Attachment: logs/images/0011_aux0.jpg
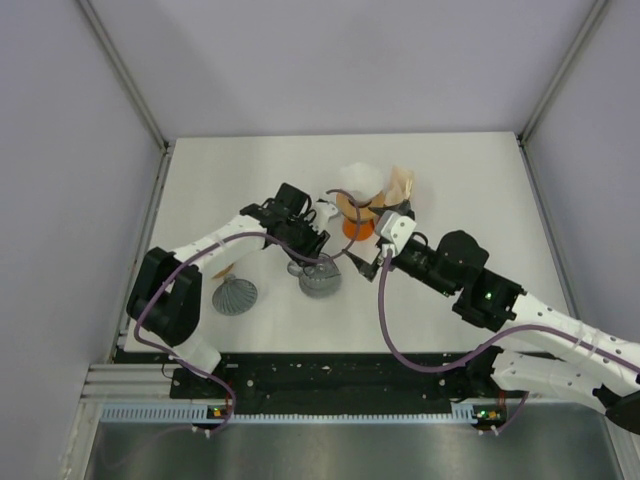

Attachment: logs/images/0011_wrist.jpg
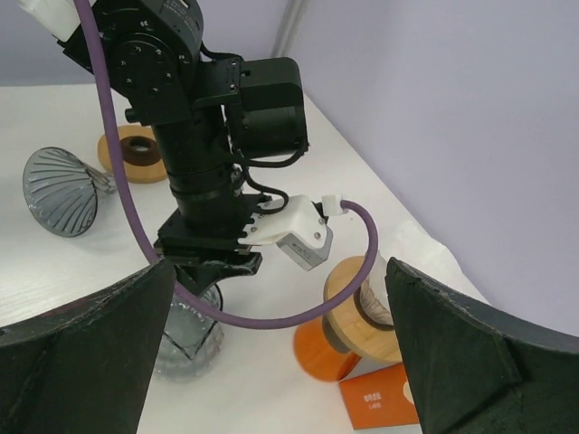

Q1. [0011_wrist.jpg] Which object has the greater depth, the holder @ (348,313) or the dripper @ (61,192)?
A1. The dripper is the more distant one.

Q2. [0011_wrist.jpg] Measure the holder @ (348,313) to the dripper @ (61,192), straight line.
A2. 0.390 meters or so.

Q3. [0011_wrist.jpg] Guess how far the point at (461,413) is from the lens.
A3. Close to 0.087 meters.

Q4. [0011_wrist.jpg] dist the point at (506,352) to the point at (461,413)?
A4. approx 0.028 meters

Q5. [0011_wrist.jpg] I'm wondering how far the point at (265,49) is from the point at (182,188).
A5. That's roughly 0.729 meters.

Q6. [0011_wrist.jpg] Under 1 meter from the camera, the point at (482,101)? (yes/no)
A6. Yes.

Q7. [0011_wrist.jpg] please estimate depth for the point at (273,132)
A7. It's roughly 0.257 meters from the lens.

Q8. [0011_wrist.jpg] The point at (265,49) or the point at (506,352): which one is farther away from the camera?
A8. the point at (265,49)

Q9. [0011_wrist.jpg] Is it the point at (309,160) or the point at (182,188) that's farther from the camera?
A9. Looks like the point at (309,160).

